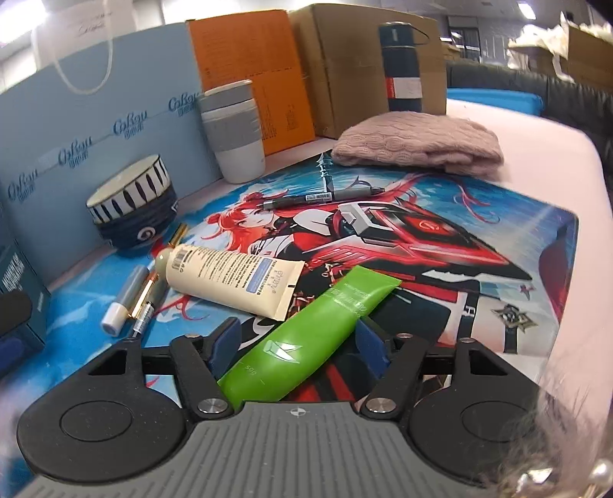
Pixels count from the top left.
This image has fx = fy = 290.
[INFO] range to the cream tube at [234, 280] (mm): 191
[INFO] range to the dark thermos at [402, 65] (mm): 381
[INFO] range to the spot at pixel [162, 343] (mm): 181
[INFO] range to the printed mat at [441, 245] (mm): 211
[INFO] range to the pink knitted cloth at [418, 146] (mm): 308
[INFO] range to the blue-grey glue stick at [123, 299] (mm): 204
